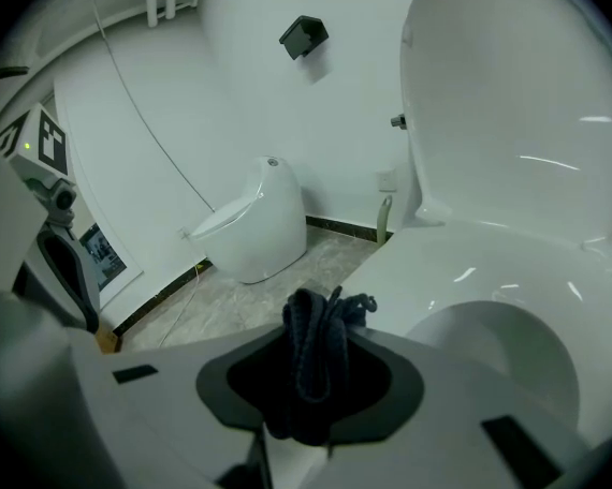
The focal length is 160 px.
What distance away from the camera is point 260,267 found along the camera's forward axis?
34.94 inches

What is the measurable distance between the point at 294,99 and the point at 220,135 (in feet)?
2.82

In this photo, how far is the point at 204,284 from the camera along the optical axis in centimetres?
116.4

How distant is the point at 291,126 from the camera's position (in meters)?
0.84

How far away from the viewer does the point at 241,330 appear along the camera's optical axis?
0.70 meters

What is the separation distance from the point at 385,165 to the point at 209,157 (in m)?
1.38

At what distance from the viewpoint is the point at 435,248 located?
153mm

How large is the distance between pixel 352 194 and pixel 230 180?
1.11m

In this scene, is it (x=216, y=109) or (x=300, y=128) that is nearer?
(x=300, y=128)

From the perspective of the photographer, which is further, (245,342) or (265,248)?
(265,248)

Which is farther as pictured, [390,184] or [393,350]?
[390,184]

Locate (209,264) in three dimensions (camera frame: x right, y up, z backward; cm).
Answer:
(-89.5, -18.4, -138.4)

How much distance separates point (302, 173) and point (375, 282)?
103.1 centimetres

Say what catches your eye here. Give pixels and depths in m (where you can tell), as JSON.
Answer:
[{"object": "raised lid", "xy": [523, 99]}, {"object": "cloth", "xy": [316, 344], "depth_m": 0.086}, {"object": "toilet seat", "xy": [481, 270]}]

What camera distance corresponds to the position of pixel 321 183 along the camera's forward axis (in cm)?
96.0

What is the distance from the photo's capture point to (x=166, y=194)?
1084mm

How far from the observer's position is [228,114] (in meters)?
1.14

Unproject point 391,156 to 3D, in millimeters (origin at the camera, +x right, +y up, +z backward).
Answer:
(326, 342, -533)
